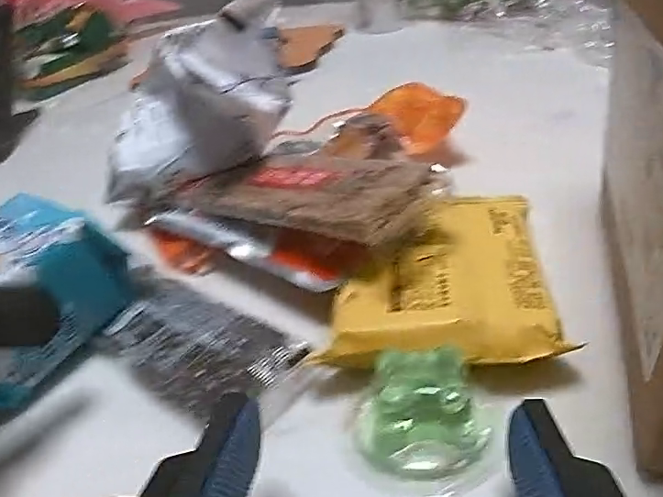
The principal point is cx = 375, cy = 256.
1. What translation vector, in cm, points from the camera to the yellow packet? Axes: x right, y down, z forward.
(2.5, 0.6, 17.6)
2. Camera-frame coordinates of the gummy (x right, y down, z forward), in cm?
(1.2, 3.6, 13.9)
